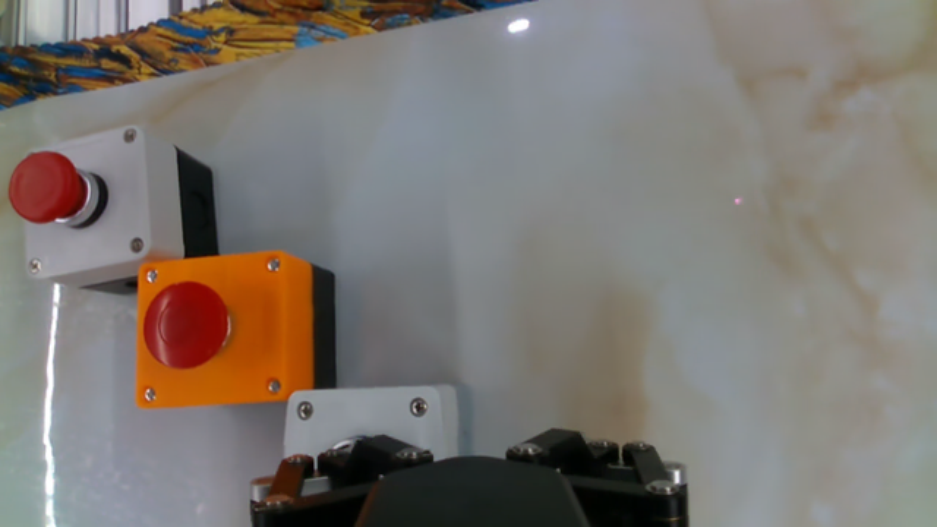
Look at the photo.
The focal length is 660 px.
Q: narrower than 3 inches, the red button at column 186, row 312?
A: yes
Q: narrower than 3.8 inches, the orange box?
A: yes
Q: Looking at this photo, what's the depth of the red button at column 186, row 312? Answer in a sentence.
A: The depth is 12.0 inches.
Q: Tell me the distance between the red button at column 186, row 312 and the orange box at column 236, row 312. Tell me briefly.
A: Somewhere around 0.9 inches.
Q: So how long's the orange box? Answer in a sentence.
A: My estimate is 4.0 inches.
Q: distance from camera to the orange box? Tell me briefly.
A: About 12.6 inches from the camera.
